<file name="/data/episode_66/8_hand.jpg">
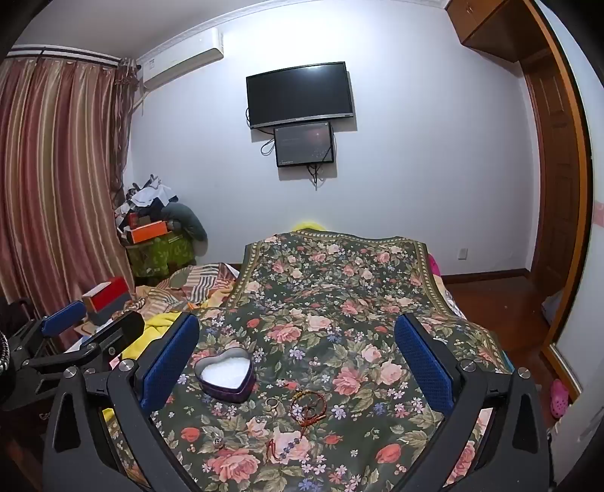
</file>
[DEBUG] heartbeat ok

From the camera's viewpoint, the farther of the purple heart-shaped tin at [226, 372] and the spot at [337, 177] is the spot at [337, 177].
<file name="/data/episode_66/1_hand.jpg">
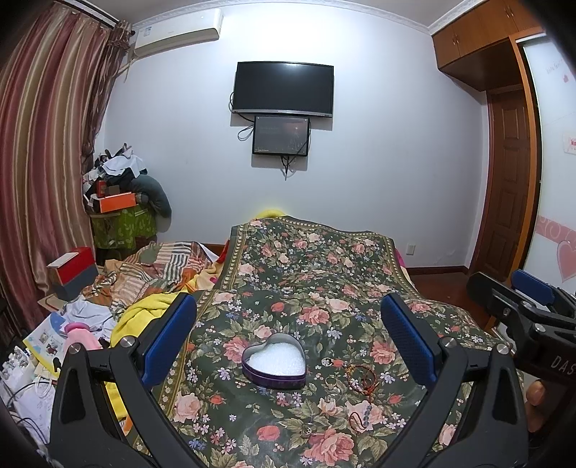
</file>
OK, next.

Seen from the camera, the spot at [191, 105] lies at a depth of 1.43 m.
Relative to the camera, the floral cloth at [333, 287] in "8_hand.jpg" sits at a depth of 0.70 m.
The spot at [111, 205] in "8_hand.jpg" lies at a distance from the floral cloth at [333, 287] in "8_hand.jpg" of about 1.91 m.
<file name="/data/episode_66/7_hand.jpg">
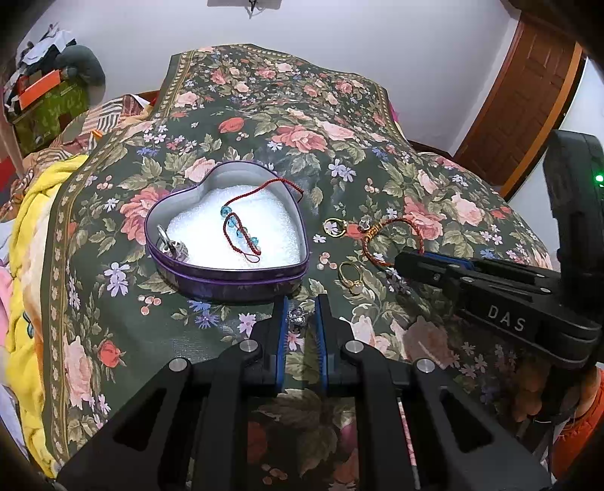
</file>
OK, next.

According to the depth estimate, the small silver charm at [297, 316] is 0.14 m from the camera.
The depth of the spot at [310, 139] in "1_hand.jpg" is 1.55 m.
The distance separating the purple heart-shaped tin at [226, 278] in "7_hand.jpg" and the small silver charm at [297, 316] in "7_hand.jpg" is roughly 0.05 m.
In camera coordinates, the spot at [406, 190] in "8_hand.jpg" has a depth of 1.49 m.
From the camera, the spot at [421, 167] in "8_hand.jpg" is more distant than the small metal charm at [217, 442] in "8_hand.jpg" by 1.19 m.
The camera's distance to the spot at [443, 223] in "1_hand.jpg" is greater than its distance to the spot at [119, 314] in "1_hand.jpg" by 1.23 m.
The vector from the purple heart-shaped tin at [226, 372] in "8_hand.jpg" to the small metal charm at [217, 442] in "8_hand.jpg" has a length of 0.13 m.
